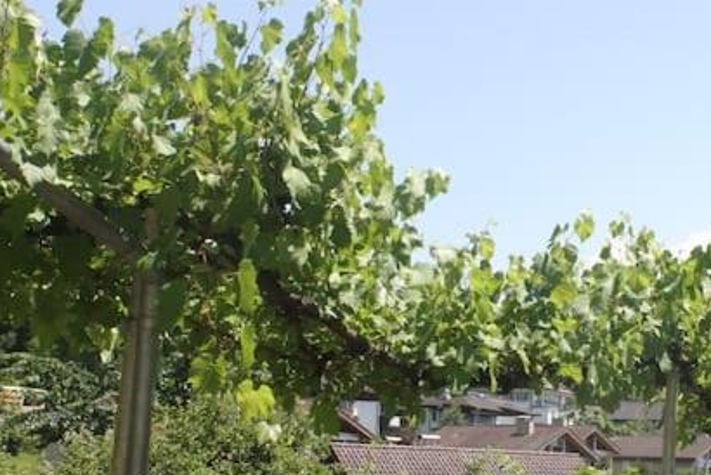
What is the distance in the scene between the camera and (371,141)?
15.1 feet

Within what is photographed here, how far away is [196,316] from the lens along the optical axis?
5056 millimetres

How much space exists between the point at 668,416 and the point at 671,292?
1.20 m

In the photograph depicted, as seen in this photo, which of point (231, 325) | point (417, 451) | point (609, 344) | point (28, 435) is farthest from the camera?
point (28, 435)

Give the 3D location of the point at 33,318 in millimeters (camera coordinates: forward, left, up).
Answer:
(4942, 1066, -278)

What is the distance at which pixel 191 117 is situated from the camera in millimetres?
4361

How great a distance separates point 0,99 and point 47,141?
0.85 ft

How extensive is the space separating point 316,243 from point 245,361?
0.50m

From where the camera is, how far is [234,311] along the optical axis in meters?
4.88

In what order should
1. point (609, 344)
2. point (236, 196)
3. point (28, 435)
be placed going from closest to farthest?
point (236, 196) → point (609, 344) → point (28, 435)

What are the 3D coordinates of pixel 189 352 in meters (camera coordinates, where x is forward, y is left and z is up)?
(5.19, 0.59, -0.42)

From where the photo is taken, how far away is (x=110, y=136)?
416cm

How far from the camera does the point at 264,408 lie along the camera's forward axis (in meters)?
5.04

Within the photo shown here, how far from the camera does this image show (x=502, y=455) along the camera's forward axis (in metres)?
19.3

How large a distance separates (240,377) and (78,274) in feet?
2.12

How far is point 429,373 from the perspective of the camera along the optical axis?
5344 millimetres

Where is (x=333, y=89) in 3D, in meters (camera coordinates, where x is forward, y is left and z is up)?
(4.49, 0.06, 0.45)

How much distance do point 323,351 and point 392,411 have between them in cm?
43

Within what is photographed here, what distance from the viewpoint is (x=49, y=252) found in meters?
4.80

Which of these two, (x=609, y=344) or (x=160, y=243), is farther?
(x=609, y=344)

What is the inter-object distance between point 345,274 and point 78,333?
3.17ft

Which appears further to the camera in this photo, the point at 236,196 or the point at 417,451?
the point at 417,451

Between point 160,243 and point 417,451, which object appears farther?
point 417,451
